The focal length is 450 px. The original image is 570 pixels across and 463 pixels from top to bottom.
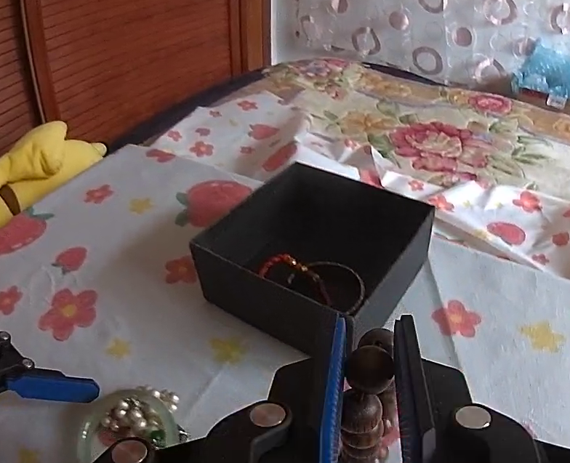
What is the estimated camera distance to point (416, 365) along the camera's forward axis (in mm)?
95

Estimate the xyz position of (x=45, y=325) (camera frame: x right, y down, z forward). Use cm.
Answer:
(-19.9, 7.5, 32.4)

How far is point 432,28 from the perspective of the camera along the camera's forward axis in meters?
1.89

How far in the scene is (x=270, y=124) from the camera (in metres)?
1.12

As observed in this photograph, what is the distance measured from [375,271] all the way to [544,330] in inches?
5.40

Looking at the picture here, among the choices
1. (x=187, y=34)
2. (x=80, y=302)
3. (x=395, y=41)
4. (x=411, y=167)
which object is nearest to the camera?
(x=80, y=302)

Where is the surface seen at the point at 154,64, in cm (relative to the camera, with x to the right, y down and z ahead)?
(-37.4, -45.0, 114.2)

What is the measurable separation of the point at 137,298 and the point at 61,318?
0.07 metres

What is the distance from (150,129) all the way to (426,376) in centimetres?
111.7

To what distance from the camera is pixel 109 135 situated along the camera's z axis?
1.09 metres

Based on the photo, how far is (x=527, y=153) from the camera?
1.04 metres

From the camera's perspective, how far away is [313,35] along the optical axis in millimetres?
2244

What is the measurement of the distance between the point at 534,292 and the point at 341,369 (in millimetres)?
285

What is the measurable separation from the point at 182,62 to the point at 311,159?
0.64 metres

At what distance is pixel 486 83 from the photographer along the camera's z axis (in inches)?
74.57

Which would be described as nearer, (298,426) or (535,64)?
(298,426)

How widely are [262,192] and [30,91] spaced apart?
831mm

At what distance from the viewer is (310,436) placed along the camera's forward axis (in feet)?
0.26

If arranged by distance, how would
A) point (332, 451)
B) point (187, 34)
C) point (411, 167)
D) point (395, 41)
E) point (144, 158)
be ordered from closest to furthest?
point (332, 451) < point (144, 158) < point (411, 167) < point (187, 34) < point (395, 41)

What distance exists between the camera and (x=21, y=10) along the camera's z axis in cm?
75.0

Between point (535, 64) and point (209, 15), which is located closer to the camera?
point (209, 15)

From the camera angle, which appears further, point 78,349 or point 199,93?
point 199,93

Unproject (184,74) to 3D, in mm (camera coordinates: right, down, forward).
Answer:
(-311, -456, 1252)
